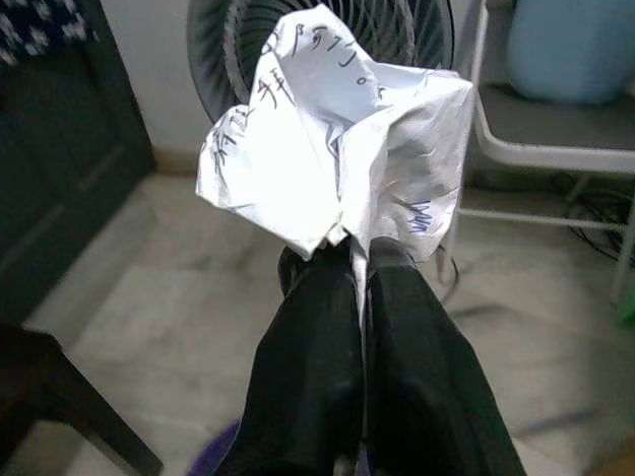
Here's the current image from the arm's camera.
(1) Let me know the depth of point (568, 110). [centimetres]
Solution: around 86.7cm
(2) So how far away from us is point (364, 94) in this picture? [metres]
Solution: around 0.095m
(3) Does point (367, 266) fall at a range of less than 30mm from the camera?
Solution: no
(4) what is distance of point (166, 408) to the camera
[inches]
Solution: around 33.4in
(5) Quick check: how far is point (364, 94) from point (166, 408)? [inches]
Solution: around 35.6in
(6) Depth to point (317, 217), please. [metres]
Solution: around 0.075m
